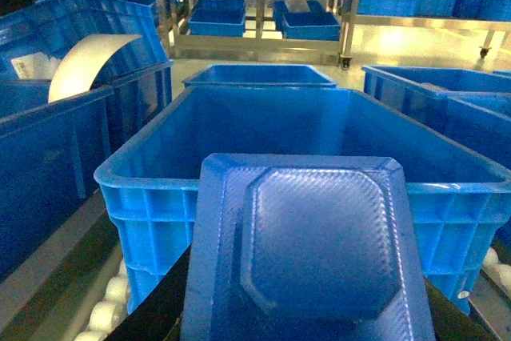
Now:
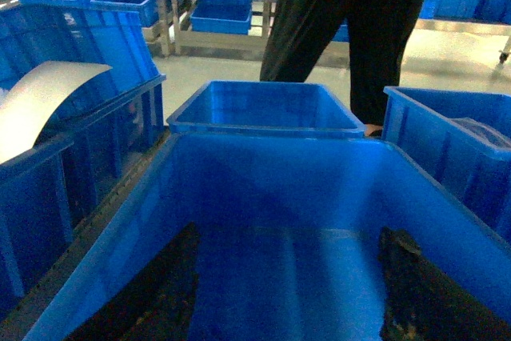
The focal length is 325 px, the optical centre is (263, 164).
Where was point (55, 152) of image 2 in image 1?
[102, 96]
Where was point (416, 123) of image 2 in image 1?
[385, 88]
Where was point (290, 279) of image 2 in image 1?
hidden
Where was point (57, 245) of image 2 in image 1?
hidden
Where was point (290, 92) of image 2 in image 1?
[280, 73]
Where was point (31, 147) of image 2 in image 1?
[88, 90]
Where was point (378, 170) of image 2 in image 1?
[347, 110]
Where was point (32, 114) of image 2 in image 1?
[87, 68]
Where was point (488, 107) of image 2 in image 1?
[451, 80]
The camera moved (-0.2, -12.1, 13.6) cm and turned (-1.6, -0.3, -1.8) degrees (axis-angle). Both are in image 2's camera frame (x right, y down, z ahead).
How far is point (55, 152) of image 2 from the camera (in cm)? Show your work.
Match in image 1: (102, 96)
Lens distortion: small
With the camera's turn undone = (102, 96) rotated by (1.6, 0.3, 1.8) degrees = (105, 82)
Parallax in y = 82 - 152 = -70 px
Pixels from centre = 82 - 164 = -82 px
Depth = (focal length * move down - pixels from centre * move ahead) / parallax = (325 * (-12.1) - (-82) * 13.6) / (-70) = (-3932.5 - (-1115.2)) / (-70) = -2817.3 / (-70) = 40.2 cm
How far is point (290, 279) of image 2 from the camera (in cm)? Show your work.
Match in image 1: hidden, so can't triangulate
Depth by eye: about 42.3 cm
